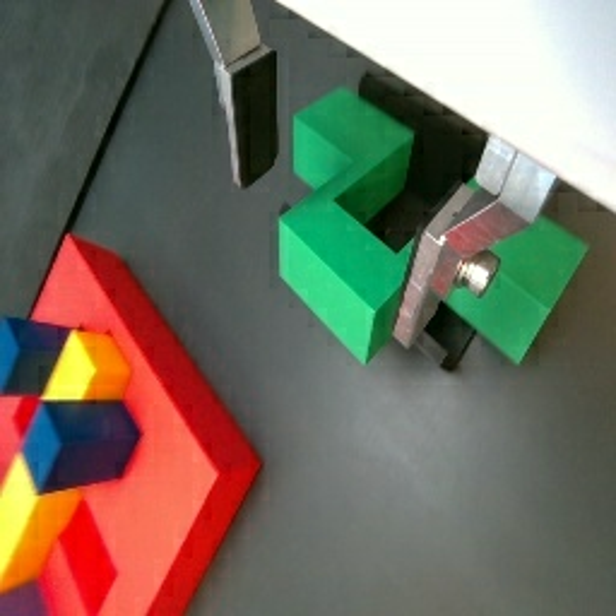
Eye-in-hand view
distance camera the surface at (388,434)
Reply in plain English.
Depth: 241 millimeters.

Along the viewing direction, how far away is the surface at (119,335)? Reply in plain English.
Looks like 289 millimeters.

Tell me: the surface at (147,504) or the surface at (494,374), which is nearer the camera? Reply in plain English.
The surface at (494,374) is nearer.

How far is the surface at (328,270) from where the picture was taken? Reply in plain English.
Depth: 171 millimeters.

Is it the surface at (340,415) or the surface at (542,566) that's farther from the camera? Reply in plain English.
I'd go with the surface at (340,415).

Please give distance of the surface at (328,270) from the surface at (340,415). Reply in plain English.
Close to 111 millimeters.

